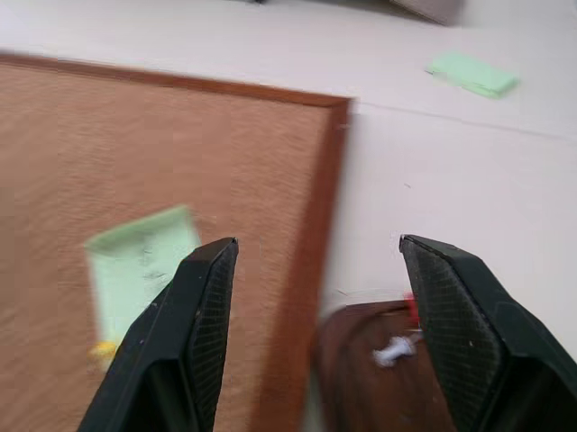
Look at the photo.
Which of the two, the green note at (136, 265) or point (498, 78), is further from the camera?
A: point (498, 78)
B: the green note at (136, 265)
A
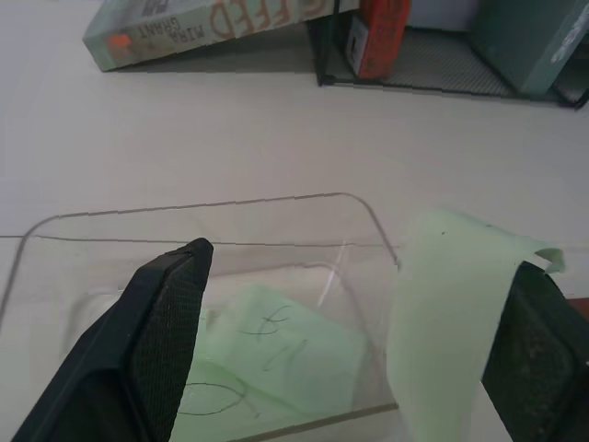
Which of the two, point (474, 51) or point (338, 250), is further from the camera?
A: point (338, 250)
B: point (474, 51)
B
